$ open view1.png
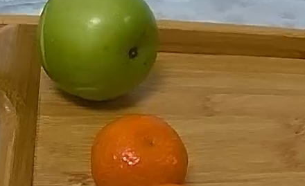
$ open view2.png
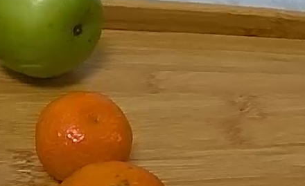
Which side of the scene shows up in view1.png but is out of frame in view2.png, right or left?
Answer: left
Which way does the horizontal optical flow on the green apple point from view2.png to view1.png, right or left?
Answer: right
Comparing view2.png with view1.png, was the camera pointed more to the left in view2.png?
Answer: no
